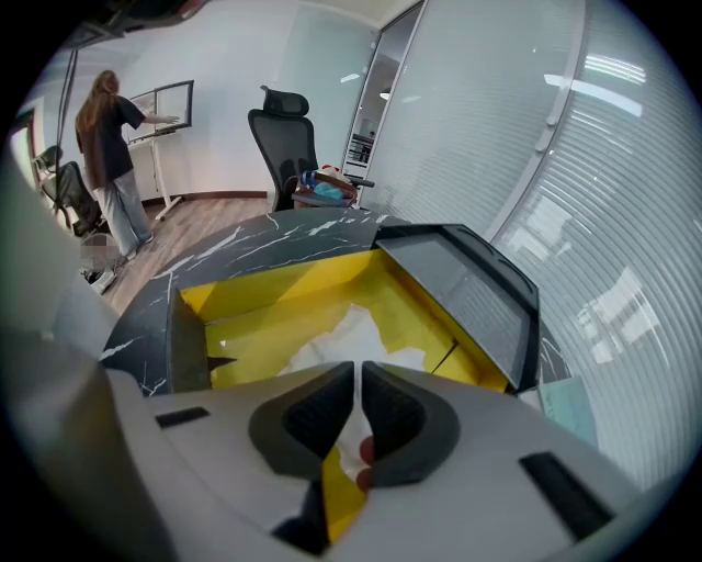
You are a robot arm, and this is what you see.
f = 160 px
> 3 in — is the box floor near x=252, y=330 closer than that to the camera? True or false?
False.
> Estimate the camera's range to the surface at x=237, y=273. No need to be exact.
Approximately 7 in.
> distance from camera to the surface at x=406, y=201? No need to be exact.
Approximately 32 in.
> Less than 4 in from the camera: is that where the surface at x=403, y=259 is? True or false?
False.
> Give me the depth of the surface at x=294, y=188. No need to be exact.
Approximately 29 in.
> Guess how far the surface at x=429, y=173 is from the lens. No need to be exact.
Approximately 26 in.
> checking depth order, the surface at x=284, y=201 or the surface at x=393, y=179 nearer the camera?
The surface at x=284, y=201.
